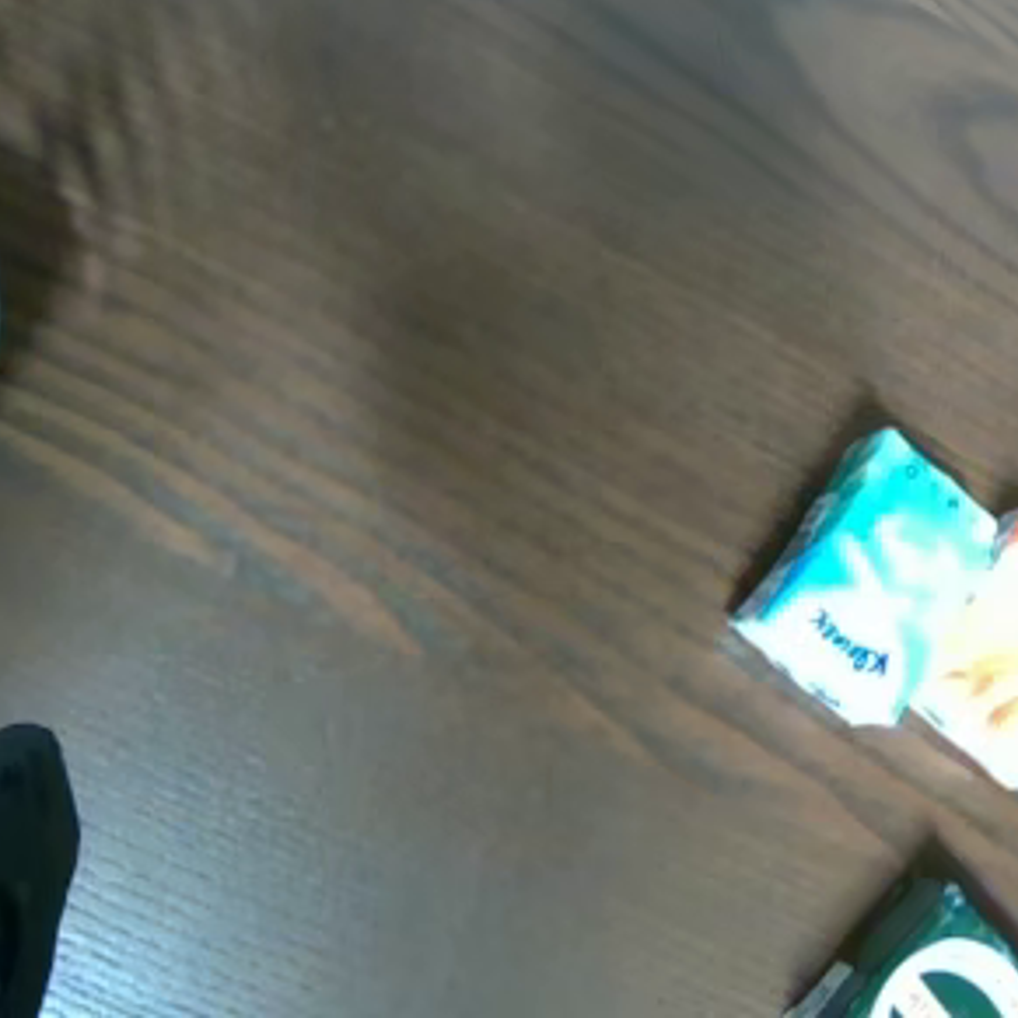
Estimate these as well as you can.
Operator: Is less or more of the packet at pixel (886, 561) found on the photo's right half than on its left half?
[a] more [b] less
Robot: a
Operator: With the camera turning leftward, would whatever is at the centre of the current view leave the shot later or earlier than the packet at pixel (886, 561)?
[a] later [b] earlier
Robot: a
